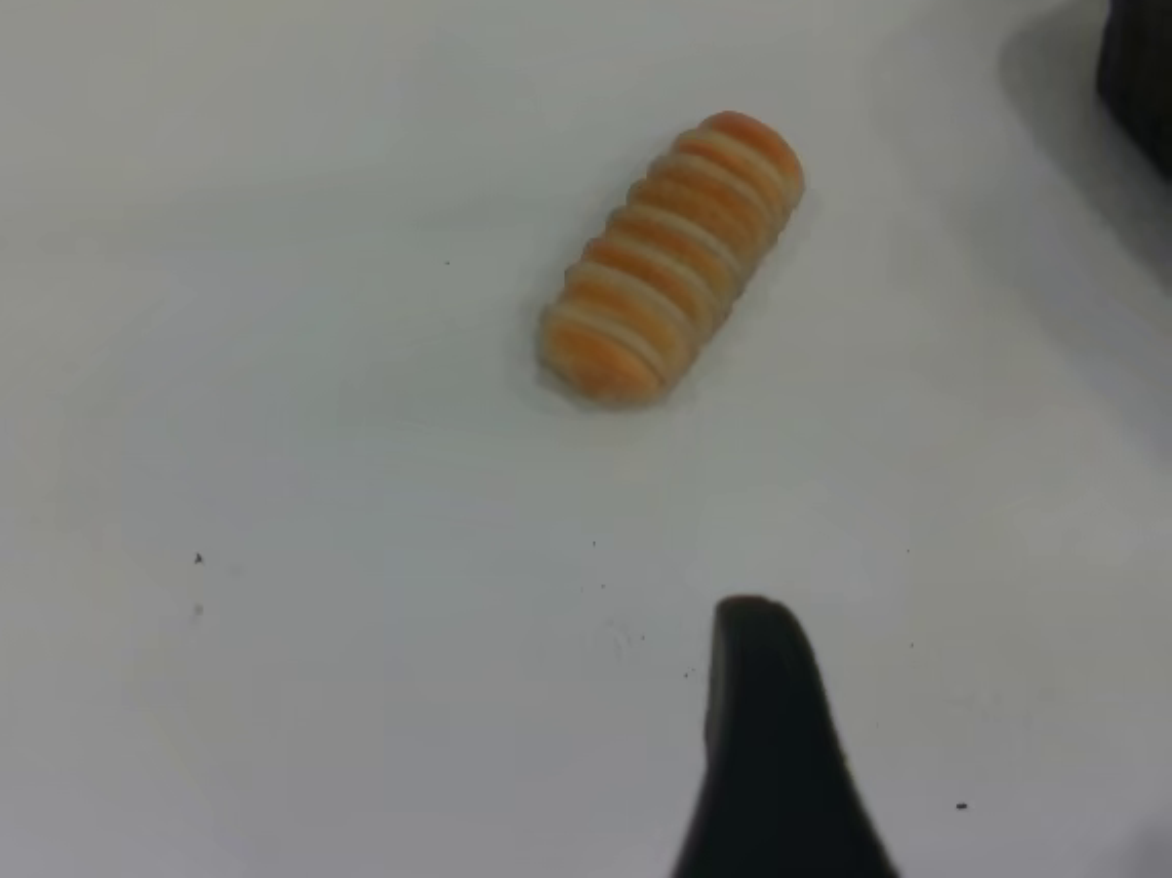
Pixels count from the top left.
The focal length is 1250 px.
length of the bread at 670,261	5.6 inches
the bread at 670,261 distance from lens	19.9 inches
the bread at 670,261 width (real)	2.5 inches
